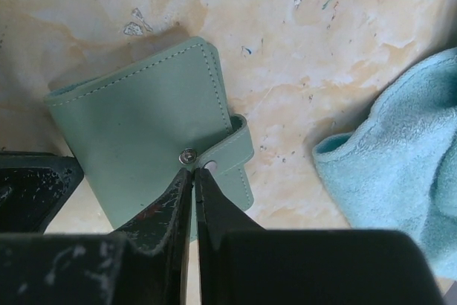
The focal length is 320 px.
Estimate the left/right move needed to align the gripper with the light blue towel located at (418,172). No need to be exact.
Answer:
161 mm to the right
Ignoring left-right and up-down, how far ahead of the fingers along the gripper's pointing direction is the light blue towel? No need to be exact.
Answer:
44 mm
